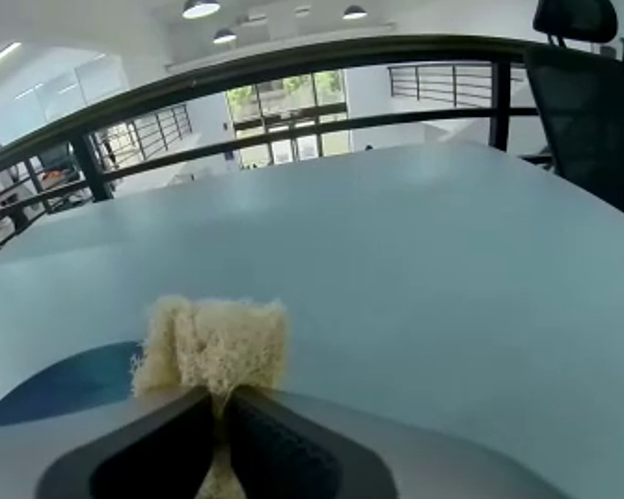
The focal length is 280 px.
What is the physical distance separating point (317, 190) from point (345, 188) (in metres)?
0.05

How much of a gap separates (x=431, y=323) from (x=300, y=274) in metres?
0.12

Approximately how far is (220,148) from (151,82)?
0.979ft

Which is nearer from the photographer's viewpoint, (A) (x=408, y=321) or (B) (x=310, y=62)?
(A) (x=408, y=321)

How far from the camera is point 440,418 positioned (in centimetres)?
15.1

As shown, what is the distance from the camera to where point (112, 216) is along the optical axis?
48.2 centimetres

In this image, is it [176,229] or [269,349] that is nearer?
[269,349]

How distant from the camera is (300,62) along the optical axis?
2.288 feet

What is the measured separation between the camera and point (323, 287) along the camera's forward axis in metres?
0.26

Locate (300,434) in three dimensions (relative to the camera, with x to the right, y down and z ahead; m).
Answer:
(0.000, 0.049, 0.068)

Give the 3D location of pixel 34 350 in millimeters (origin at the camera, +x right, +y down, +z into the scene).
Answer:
(-266, 110, 177)

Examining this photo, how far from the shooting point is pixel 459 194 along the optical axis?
412 mm

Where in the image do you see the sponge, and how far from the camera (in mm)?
[215, 341], 99 mm

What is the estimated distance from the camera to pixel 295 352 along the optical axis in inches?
7.69

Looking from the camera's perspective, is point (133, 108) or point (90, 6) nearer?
point (133, 108)

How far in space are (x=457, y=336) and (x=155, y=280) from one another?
0.29 meters

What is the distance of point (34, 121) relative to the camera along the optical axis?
3131 mm

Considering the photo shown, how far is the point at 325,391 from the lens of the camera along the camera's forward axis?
0.553 ft
